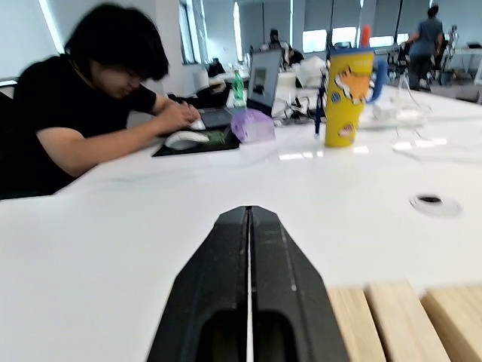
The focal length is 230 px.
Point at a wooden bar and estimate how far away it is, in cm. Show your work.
Location: (407, 332)
Endpoints: (378, 333), (427, 317)
Span in pixels = sqrt((427 - 378)^2 + (333 - 317)^2) = 52 px
Physical span: about 3.9 cm
Distance from the camera = focal length * physical span / span in pixels = 230 * 3.9 / 52 = 17.2 cm
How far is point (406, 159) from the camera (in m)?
0.445
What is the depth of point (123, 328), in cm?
20.4
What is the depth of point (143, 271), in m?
0.262
